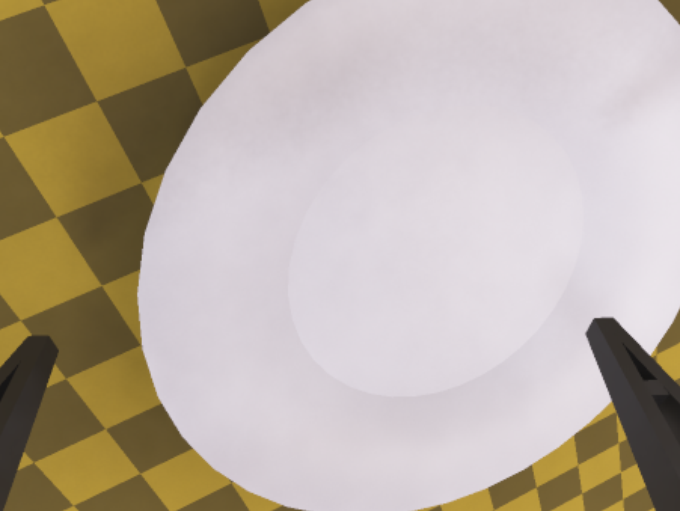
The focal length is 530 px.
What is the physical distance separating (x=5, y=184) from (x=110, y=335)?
42 millimetres

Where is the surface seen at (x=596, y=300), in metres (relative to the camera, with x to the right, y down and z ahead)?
(0.079, 0.014, 0.163)

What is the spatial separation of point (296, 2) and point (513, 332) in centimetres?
11.4

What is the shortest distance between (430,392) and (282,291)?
63 millimetres

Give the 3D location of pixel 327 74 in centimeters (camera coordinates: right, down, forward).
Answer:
(-0.2, -3.6, 10.4)

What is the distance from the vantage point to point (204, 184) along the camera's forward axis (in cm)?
10.5

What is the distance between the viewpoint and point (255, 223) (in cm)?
11.6

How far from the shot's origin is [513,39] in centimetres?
11.4

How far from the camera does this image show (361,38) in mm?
102

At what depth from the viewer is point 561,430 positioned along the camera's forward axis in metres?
0.175

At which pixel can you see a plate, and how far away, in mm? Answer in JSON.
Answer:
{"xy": [427, 226], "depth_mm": 138}

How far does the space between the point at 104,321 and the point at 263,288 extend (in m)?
0.039

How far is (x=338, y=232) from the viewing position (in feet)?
0.428

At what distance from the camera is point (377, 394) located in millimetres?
159

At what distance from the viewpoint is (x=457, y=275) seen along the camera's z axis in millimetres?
148
